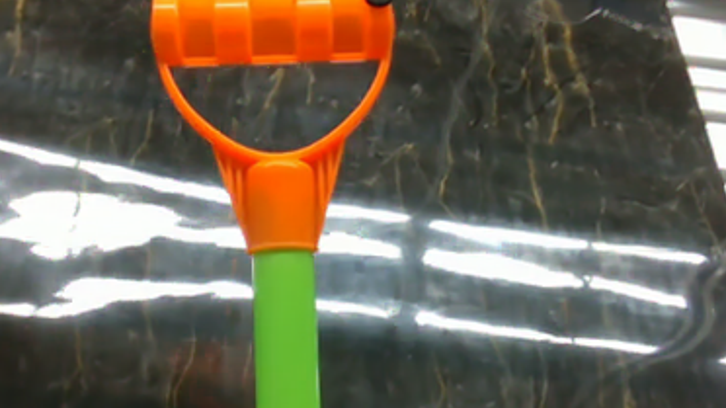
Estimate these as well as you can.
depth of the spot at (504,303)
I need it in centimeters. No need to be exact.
39 cm
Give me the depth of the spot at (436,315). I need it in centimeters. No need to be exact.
38 cm
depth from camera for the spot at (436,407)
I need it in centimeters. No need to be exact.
36 cm
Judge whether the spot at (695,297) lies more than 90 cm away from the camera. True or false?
false
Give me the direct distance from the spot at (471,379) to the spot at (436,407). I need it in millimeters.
20 mm
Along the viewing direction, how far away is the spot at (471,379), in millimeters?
367 mm
